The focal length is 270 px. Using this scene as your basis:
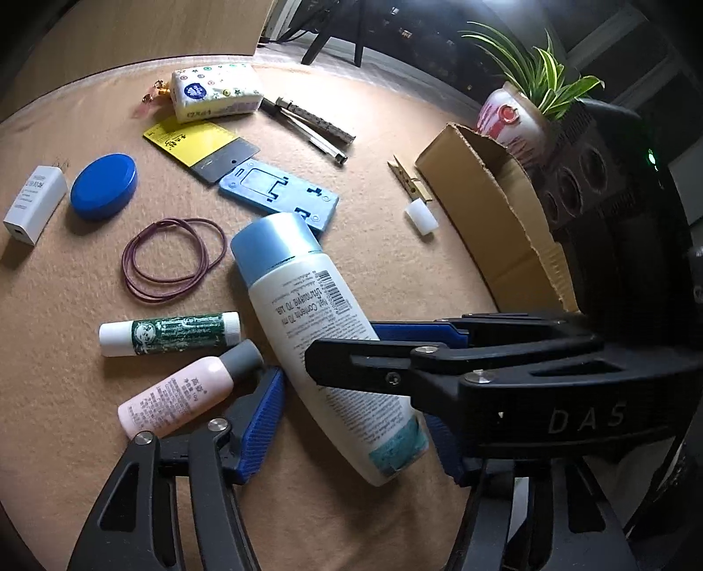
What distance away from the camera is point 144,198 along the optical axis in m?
0.121

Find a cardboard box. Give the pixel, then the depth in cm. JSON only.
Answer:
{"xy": [497, 211], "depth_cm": 20.2}

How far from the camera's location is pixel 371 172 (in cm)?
22.2

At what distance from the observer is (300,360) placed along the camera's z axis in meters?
0.111

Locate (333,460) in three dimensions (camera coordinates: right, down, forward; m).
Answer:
(-0.010, 0.082, 0.120)

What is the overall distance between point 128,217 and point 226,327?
0.320 ft

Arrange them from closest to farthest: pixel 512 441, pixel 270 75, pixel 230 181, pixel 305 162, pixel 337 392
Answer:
pixel 512 441 → pixel 337 392 → pixel 230 181 → pixel 305 162 → pixel 270 75

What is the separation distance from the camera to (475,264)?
0.242m

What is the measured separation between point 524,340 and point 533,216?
0.293 m

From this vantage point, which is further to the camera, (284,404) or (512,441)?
(284,404)

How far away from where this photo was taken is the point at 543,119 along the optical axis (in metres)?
0.266

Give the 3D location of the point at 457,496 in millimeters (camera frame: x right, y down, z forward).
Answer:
(72, 137, 140)

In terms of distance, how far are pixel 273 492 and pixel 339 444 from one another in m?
0.042

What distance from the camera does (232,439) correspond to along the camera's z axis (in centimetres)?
6.8

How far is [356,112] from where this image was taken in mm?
261

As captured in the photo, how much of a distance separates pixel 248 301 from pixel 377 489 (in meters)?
0.124

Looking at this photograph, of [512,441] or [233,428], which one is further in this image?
[233,428]

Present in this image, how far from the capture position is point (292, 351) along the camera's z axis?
11.3cm

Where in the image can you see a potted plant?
(536, 88)
